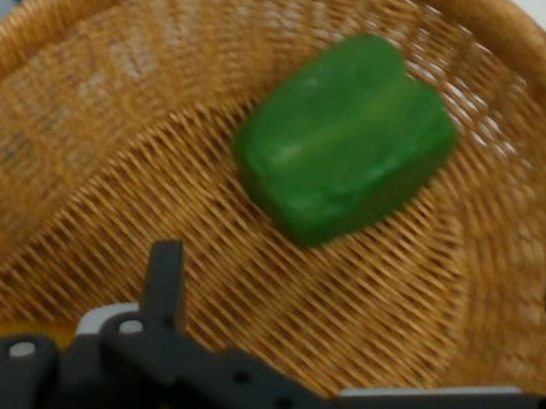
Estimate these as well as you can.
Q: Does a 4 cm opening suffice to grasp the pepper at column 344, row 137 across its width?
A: No
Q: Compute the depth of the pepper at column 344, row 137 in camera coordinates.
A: Approx. 29.9 cm
